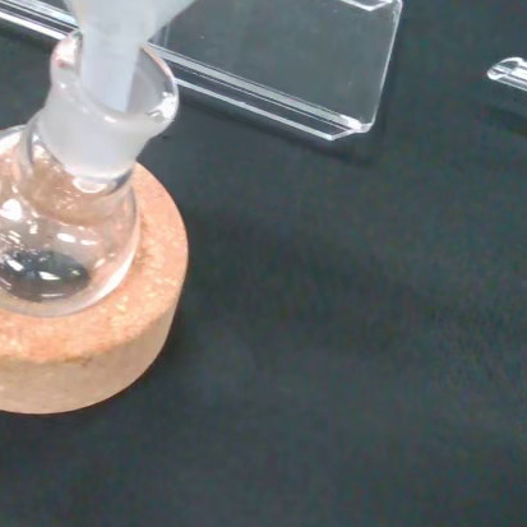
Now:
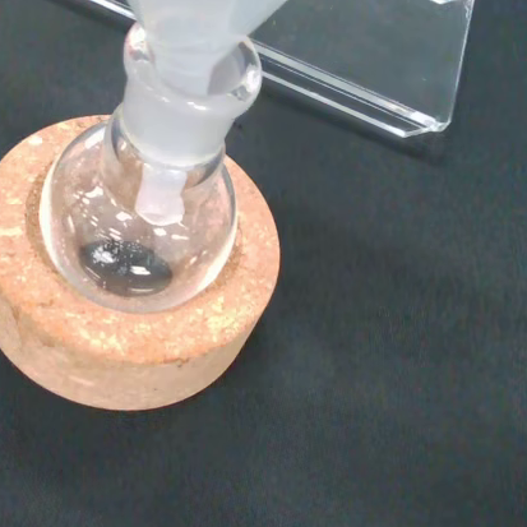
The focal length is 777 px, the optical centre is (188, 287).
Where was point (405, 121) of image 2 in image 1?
[330, 125]
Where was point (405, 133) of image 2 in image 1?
[330, 136]
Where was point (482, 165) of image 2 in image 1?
[409, 163]
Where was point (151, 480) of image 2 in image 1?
[66, 480]
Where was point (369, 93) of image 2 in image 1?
[294, 100]
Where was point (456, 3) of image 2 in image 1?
[384, 8]
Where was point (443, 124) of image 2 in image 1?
[367, 125]
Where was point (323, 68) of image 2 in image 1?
[249, 77]
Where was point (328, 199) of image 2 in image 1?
[253, 203]
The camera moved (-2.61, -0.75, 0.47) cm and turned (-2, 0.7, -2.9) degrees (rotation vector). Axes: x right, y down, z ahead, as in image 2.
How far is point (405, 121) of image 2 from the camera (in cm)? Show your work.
In image 1: (330, 125)
Lens distortion: small
With the camera's turn undone = (330, 125) rotated by (2, -0.7, 2.9) degrees = (330, 104)
Disparity in x = 330 - 405 = -75 px
Pixels from centre = 330 - 188 = 142 px
Depth = (focal length * move right - pixels from centre * move ahead) / disparity = (777 * (-2.61) - 142 * 0.47) / (-75) = (-2027.97 - 66.74) / (-75) = -2094.71 / (-75) = 27.9 cm
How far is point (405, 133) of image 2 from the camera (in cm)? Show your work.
In image 1: (330, 136)
Lens distortion: small
With the camera's turn undone = (330, 136) rotated by (2, -0.7, 2.9) degrees = (329, 115)
Disparity in x = 329 - 405 = -76 px
Pixels from centre = 329 - 188 = 141 px
Depth = (focal length * move right - pixels from centre * move ahead) / disparity = (777 * (-2.61) - 141 * 0.47) / (-76) = (-2027.97 - 66.27) / (-76) = -2094.24 / (-76) = 27.6 cm
